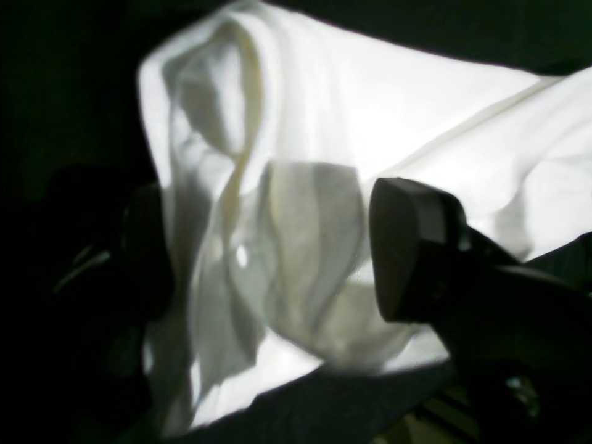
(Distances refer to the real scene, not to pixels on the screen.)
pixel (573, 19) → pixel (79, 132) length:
35.9 cm.
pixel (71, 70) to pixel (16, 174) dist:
3.3 cm.
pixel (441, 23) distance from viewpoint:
18.0 cm.
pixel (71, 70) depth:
9.2 cm.
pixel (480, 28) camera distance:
20.0 cm.
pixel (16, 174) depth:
9.0 cm.
